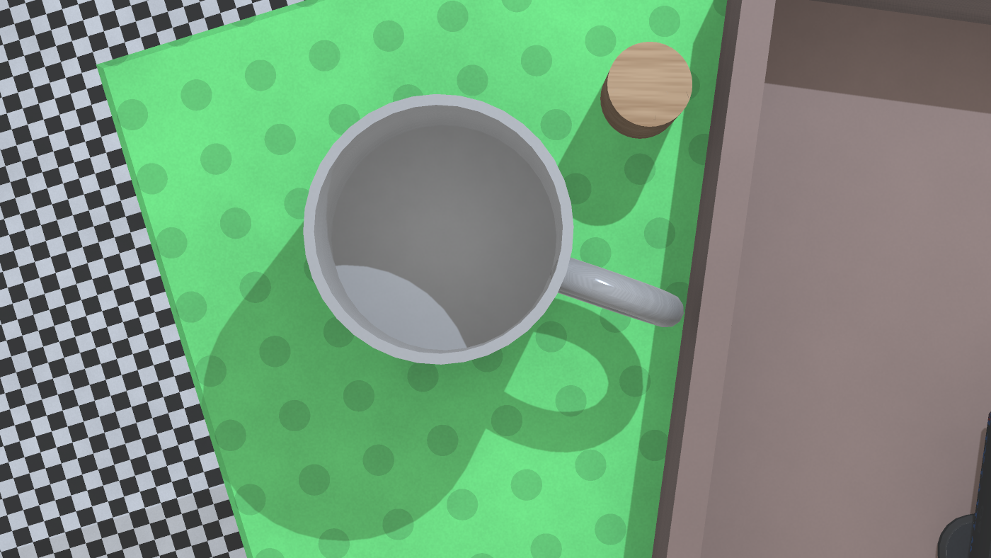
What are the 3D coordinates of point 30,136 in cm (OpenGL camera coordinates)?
(-24.8, 7.6, -178.4)

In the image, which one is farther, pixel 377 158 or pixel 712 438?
pixel 377 158

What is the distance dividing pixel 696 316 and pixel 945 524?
11.7 cm

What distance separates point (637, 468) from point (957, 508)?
0.099 metres

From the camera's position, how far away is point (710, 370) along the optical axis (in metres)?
0.949

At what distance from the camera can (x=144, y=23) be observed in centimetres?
178.4

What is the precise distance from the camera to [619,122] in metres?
0.987

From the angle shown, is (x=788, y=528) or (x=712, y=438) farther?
(x=788, y=528)

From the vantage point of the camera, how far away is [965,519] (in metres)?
1.013

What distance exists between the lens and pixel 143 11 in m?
1.784

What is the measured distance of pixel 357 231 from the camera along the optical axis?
3.348 ft

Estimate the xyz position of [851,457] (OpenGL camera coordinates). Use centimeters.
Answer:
(10.9, -5.4, -102.1)

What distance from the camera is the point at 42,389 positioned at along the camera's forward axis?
1782 mm

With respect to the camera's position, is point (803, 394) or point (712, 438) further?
point (803, 394)

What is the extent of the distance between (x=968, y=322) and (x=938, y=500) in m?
0.055

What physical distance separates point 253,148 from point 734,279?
0.544 feet

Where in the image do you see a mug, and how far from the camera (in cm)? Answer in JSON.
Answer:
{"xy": [451, 234], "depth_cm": 102.0}

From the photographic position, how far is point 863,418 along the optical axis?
1.021 meters
